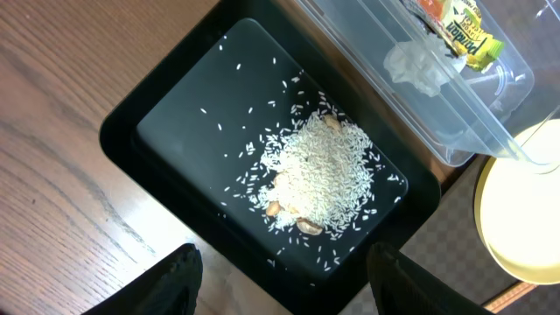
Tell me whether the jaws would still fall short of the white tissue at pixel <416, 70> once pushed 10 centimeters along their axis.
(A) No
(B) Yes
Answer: B
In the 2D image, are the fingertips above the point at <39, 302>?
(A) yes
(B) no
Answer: A
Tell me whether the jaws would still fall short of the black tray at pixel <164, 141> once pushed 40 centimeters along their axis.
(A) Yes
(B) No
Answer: B
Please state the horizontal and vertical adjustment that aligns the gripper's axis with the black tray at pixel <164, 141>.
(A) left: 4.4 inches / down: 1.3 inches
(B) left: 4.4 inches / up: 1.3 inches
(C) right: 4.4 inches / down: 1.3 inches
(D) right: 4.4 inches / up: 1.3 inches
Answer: A
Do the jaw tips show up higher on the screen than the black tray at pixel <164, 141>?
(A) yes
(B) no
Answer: B
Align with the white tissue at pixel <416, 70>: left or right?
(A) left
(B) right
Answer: B
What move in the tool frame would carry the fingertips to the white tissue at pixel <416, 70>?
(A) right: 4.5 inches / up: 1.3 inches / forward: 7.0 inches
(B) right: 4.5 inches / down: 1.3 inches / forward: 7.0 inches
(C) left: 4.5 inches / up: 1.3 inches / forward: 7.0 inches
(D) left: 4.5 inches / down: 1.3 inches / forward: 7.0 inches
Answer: A
